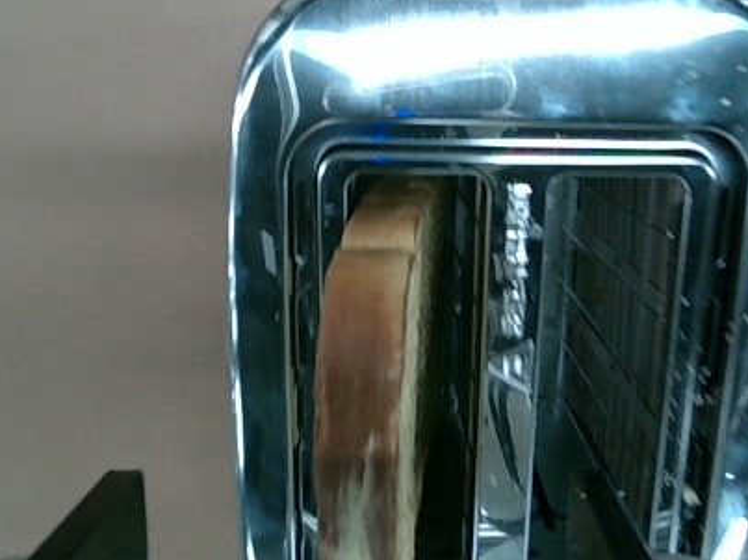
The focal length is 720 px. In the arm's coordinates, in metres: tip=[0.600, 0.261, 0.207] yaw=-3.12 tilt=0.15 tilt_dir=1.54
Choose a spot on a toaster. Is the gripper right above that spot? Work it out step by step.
Toaster: at (598, 102)
Going straight down, the gripper lands at: (359, 485)
Offset right in the picture ≈ 0.060 m
Offset up in the picture ≈ 0.083 m
Picture right, in the arm's axes = (cos(yaw), sin(yaw)) = (cos(-3.12), sin(-3.12)) = (-1.000, -0.022)
Picture up, in the arm's axes = (-sin(yaw), cos(yaw)) = (0.022, -1.000)
Move = offset right × picture right + offset up × picture up = 0.060 × (-1.000, -0.022) + 0.083 × (0.022, -1.000) = (-0.058, -0.084) m
New position = tip + move = (0.600, 0.261) + (-0.058, -0.084) = (0.542, 0.177) m
Length of the move = √((-0.058)² + (-0.084)²) = 0.102 m
Lined up (within 0.02 m)? 0.102 ≥ 0.02, so no
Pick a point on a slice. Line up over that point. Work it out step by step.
Slice: at (375, 390)
Going straight down, the gripper lands at: (359, 485)
Offset right in the picture ≈ 0.005 m
Offset up in the picture ≈ 0.027 m
Picture right, in the arm's axes = (cos(yaw), sin(yaw)) = (cos(-3.12), sin(-3.12)) = (-1.000, -0.022)
Picture up, in the arm's axes = (-sin(yaw), cos(yaw)) = (0.022, -1.000)
Move = offset right × picture right + offset up × picture up = 0.005 × (-1.000, -0.022) + 0.027 × (0.022, -1.000) = (-0.004, -0.027) m
New position = tip + move = (0.600, 0.261) + (-0.004, -0.027) = (0.596, 0.234) m
Length of the move = √((-0.004)² + (-0.027)²) = 0.027 m
Lined up already (within 0.02 m)? 0.027 ≥ 0.02, so no
